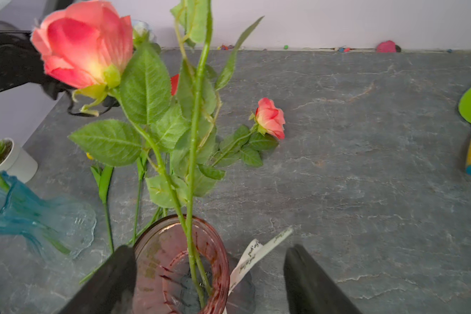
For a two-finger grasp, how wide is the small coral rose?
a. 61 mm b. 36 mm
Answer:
a. 61 mm
